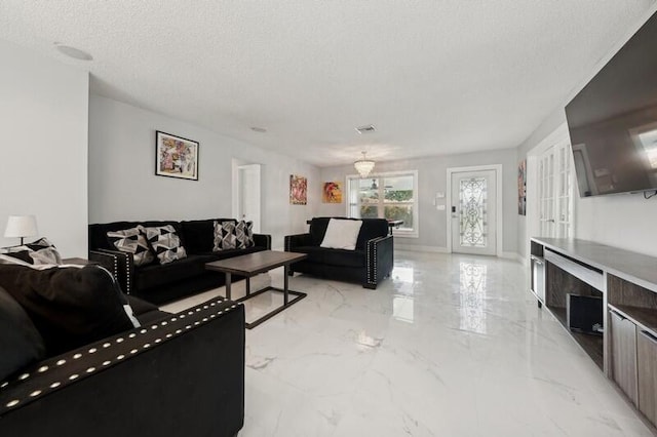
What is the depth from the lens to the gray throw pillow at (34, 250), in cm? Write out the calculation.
Edge pixels: (0, 253), (58, 252)
True span parallel to the image plane ≈ 33.1 cm
Span in the image = sqrt((58 - 0)^2 + (253 - 252)^2) = 58 px
Focal length ≈ 270 px
Depth = focal length * true span / span in the image = 270 * 33.1 / 58 = 154.1 cm
